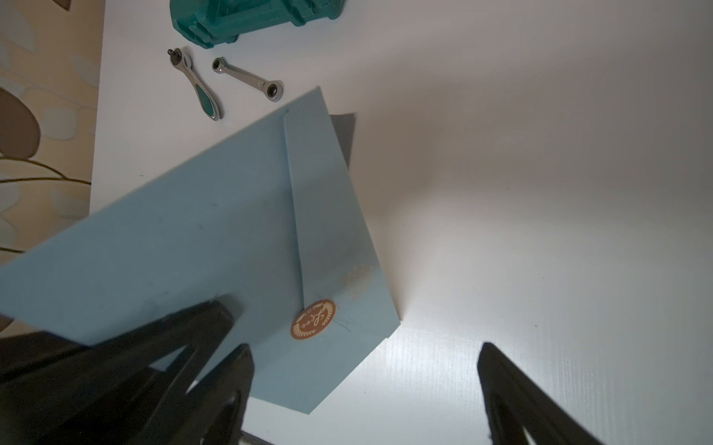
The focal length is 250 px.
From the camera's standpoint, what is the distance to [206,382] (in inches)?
3.14

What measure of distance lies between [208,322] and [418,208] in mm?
197

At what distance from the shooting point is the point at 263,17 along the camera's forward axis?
0.303 metres

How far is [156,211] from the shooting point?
0.271 feet

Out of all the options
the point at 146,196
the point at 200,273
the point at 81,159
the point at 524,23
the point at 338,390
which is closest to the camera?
the point at 146,196

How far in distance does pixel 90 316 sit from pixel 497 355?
137 mm

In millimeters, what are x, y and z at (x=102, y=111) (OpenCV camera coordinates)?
(-531, -203, 510)

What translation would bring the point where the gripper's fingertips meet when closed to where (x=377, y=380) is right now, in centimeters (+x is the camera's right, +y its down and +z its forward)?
(1.5, 10.5, 16.2)

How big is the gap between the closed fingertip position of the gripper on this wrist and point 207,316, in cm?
6.7

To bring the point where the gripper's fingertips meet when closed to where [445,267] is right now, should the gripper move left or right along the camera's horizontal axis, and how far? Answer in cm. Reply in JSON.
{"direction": "right", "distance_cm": 7.9}

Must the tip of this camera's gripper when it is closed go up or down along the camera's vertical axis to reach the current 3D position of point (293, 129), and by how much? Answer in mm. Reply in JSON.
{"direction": "up", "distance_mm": 82}

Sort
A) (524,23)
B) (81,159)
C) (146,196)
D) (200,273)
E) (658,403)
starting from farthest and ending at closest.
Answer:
(81,159), (524,23), (658,403), (200,273), (146,196)

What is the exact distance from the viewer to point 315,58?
1.012 ft

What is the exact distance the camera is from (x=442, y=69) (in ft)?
0.825

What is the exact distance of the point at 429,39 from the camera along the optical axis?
0.259m

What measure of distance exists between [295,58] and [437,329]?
0.340 m

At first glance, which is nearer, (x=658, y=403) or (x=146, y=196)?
(x=146, y=196)

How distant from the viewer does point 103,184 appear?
0.494 metres

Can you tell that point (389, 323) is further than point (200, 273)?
Yes

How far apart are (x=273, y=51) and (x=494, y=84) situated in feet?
0.910

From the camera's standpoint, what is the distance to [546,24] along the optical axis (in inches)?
8.74

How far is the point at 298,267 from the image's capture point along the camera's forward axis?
130mm

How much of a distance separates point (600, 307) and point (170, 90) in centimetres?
62.0

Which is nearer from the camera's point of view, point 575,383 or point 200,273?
point 200,273

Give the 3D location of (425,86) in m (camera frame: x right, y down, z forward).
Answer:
(0.065, -0.126, 0.257)

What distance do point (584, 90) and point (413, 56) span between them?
154mm

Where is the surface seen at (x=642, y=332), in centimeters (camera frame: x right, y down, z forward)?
(20.9, 8.0, 18.7)
